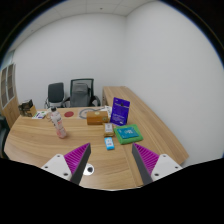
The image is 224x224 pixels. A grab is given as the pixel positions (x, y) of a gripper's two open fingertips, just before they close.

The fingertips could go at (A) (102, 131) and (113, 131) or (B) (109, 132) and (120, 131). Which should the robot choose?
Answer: A

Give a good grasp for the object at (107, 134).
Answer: [[102, 131], [114, 130]]

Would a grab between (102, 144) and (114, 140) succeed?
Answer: Yes

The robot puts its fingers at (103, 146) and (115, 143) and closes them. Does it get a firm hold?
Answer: Yes

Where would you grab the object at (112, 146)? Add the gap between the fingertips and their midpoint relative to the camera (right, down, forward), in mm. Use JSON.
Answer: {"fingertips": [[103, 144], [114, 143]], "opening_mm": 63, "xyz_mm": [-18, 187, 480]}

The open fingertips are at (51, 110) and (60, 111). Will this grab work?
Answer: Yes

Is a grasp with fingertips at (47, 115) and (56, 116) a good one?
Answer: No

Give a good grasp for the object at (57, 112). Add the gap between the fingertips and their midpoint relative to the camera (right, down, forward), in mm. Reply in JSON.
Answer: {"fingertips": [[48, 114], [59, 108]], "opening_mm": 80, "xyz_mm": [-320, 0, 409]}

